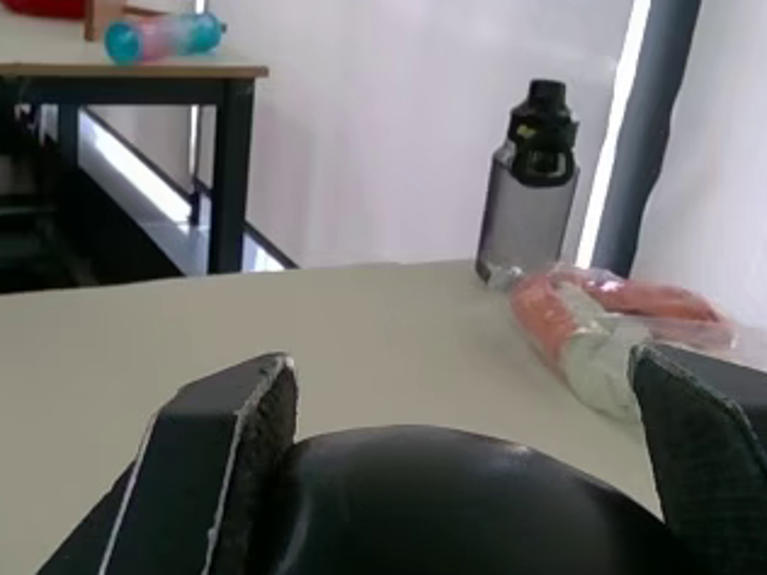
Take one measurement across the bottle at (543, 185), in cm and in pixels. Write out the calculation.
Actual size ~ 8.2 cm
Edge pixels: (492, 177), (573, 190)
Apparent size = sqrt((573 - 492)**2 + (190 - 177)**2) = 82 px
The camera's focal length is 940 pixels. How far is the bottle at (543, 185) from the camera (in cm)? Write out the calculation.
Distance from the camera = focal length * actual size / apparent size = 940 * 8.2 / 82 = 94.0 cm
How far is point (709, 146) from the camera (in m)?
1.054
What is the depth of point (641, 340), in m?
0.760
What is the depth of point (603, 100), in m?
1.169
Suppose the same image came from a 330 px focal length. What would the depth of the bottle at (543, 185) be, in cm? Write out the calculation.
Distance from the camera = focal length * actual size / apparent size = 330 * 8.2 / 82 = 33.0 cm
